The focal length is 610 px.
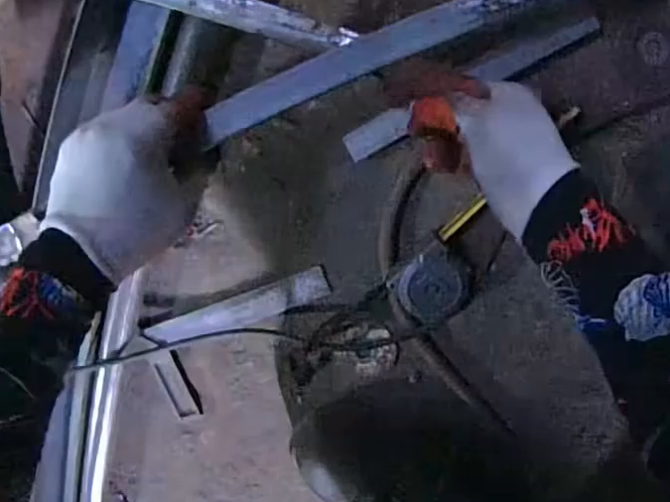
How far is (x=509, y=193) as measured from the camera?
37.3 cm

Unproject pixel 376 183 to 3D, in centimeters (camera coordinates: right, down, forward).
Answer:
(3.6, -5.9, 53.4)

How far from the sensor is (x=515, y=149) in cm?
37.1

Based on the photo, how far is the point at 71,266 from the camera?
1.202ft

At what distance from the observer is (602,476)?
0.548 metres

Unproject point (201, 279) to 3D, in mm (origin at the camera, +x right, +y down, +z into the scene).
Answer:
(-128, 27, 572)

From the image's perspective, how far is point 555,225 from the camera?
382mm

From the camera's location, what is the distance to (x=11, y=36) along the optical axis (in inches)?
21.56

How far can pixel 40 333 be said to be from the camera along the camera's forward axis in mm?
336

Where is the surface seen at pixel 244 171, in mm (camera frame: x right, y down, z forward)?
(-82, -72, 546)

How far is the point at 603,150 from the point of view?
18.57 inches

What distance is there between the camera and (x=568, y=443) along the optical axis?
547 mm
